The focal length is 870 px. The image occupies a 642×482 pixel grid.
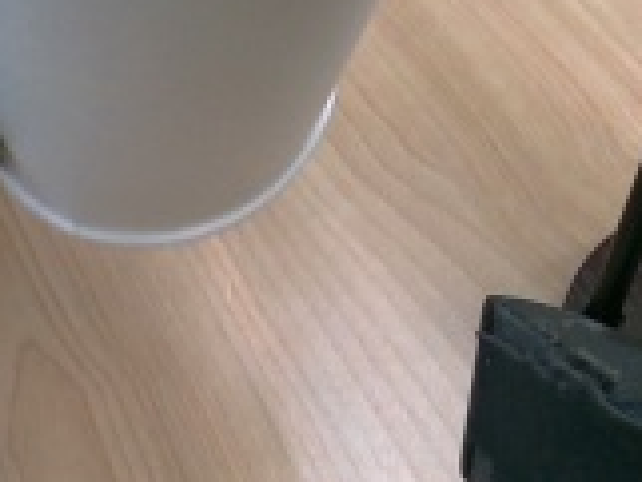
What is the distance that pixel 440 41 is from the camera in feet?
1.028

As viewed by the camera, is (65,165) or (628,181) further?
(628,181)

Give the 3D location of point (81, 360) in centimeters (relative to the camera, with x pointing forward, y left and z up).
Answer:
(22.4, 6.3, -3.2)

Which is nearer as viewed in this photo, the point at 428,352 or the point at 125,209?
the point at 125,209

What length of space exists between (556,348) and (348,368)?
137 mm

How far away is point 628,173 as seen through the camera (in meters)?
0.272

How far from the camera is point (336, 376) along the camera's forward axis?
0.223 m

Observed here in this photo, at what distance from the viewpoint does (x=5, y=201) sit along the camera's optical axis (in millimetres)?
263

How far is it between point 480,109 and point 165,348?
12.8 centimetres

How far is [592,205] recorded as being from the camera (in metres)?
0.264

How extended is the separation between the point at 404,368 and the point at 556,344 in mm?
135

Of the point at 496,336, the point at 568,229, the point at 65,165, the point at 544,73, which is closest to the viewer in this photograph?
the point at 496,336

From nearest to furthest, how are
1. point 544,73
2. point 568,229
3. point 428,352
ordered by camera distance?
point 428,352
point 568,229
point 544,73

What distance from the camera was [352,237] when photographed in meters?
0.254

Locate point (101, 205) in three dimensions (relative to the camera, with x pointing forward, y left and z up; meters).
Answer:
(0.144, 0.037, 0.006)

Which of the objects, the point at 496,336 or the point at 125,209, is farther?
the point at 125,209

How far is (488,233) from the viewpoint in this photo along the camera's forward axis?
10.09 inches

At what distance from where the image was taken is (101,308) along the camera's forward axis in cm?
23.6

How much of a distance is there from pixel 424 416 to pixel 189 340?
0.062 m

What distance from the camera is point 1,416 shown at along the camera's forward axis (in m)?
0.211

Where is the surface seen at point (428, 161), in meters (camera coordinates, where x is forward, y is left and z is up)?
(0.275, -0.030, 0.023)

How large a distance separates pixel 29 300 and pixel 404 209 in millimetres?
111
